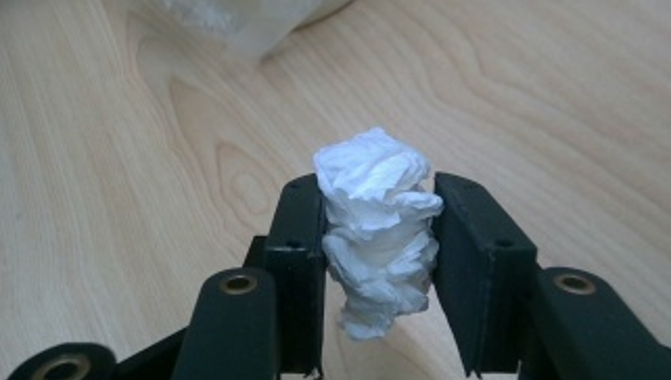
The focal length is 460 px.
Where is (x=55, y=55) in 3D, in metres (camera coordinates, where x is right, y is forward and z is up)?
(-0.164, 0.265, 0.079)

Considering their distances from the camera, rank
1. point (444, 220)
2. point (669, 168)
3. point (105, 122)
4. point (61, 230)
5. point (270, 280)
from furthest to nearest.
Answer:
point (105, 122)
point (61, 230)
point (669, 168)
point (444, 220)
point (270, 280)

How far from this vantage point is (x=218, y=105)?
22.4cm

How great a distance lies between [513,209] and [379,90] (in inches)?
3.24

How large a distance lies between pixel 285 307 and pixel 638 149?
168 mm

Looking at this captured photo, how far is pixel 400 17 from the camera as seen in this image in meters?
0.236

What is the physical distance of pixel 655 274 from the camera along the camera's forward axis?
0.154 metres

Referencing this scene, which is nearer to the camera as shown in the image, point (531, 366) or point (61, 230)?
point (531, 366)

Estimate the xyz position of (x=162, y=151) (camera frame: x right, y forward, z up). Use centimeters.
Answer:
(-8.2, 21.5, 1.8)

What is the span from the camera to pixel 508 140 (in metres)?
0.189

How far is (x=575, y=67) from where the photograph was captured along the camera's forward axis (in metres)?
0.202

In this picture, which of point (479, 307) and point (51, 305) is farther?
point (51, 305)

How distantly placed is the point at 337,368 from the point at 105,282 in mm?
101

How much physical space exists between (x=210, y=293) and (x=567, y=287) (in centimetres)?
5.4

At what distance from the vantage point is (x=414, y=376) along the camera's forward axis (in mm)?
151

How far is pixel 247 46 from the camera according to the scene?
0.726 feet

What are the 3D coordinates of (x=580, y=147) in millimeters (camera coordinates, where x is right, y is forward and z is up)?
(99, 182, 17)

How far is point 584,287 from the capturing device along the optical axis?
0.069 metres

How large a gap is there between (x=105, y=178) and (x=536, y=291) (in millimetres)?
200

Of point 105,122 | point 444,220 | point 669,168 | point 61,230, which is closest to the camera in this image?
point 444,220

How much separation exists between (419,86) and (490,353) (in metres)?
0.154

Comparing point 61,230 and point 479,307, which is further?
point 61,230

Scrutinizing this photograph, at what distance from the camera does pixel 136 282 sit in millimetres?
183
